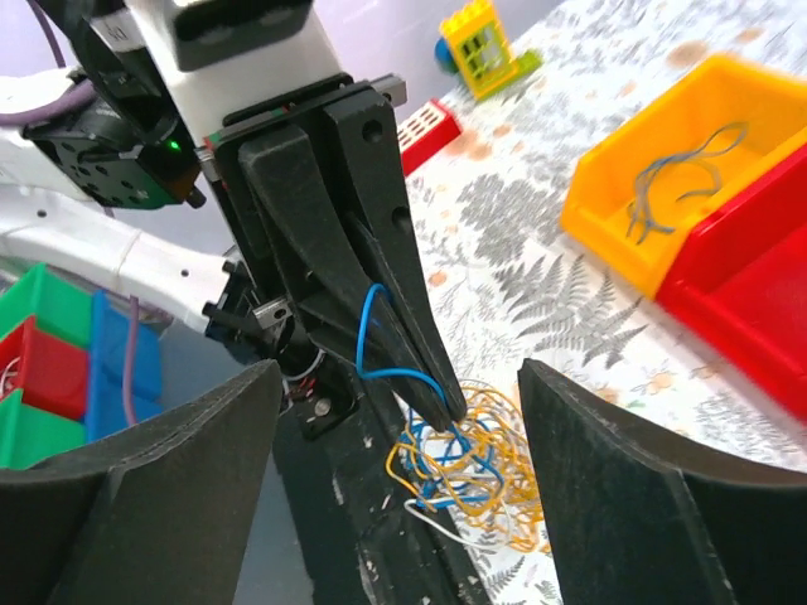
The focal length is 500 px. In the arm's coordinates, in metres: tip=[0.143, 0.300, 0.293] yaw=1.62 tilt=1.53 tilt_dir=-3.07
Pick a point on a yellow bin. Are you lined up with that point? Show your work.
Yellow bin: at (726, 91)
Spot straight below the gripper: (593, 549)
Offset right in the image: about 0.196 m
Offset up in the image: about 0.318 m
Image right, in the arm's axes = (cos(yaw), sin(yaw)) = (cos(1.62), sin(1.62)) = (-0.049, 0.999)
Image up, in the arm's axes = (-sin(yaw), cos(yaw)) = (-0.999, -0.049)
Move = offset right * image right + offset up * image up = 0.196 * (-0.049, 0.999) + 0.318 * (-0.999, -0.049) = (-0.327, 0.180) m
Target = tip + move = (0.143, 0.300) + (-0.327, 0.180) = (-0.184, 0.480) m
Length of the move = sqrt((-0.327)^2 + 0.180^2) = 0.373 m
Lined up (within 0.02 m)? 0.373 >= 0.02, so no
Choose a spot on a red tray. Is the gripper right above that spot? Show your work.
Red tray: at (735, 284)
Spot straight below the gripper: (593, 549)
Offset right in the image: about 0.150 m
Offset up in the image: about 0.174 m
Image right, in the arm's axes = (cos(yaw), sin(yaw)) = (cos(1.62), sin(1.62)) = (-0.049, 0.999)
Image up, in the arm's axes = (-sin(yaw), cos(yaw)) = (-0.999, -0.049)
Move = offset right * image right + offset up * image up = 0.150 * (-0.049, 0.999) + 0.174 * (-0.999, -0.049) = (-0.181, 0.141) m
Target = tip + move = (0.143, 0.300) + (-0.181, 0.141) = (-0.038, 0.441) m
Length of the move = sqrt((-0.181)^2 + 0.141^2) = 0.229 m
Lined up (within 0.02 m)? 0.229 >= 0.02, so no
